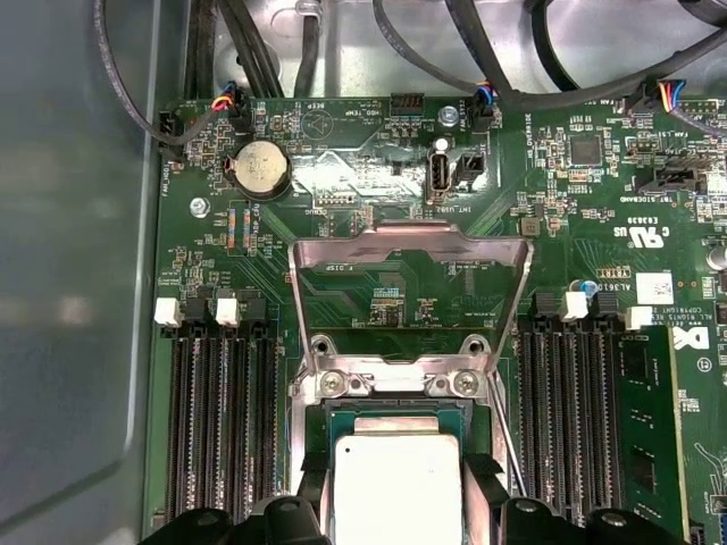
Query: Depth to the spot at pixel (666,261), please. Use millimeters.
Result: 165 millimeters
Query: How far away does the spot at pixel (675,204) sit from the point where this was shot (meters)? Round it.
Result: 0.17 meters
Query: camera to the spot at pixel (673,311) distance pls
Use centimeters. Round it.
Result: 16 centimeters
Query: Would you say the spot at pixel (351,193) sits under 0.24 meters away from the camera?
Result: yes
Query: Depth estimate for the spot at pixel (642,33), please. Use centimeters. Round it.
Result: 19 centimeters
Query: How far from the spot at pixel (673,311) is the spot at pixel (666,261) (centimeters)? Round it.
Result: 2 centimeters
